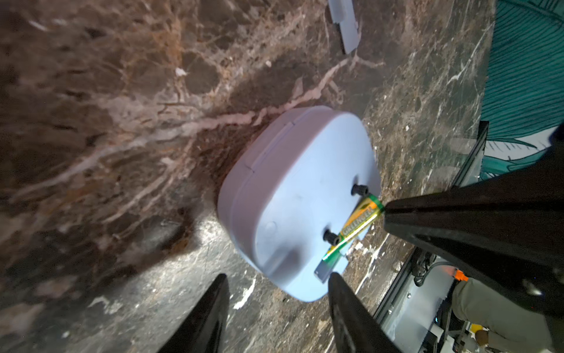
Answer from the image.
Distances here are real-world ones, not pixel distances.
- what is distance between the point at column 307, row 162 and the point at column 355, row 316
- Around 5.3 centimeters.
- Checking: how far is the point at column 103, row 78 from my camera right now?
- About 7.1 centimeters.
- Farther one, the point at column 147, row 332 or the point at column 355, row 316?
- The point at column 147, row 332, by depth.
- What's the depth to the point at column 75, row 17?
- Looks like 6.4 centimeters.
- Report the depth value at the point at column 226, row 27.
- Looks like 9.2 centimeters.
- Find the distance between the point at column 307, row 162 and the camera.
- The depth is 8.0 centimeters.
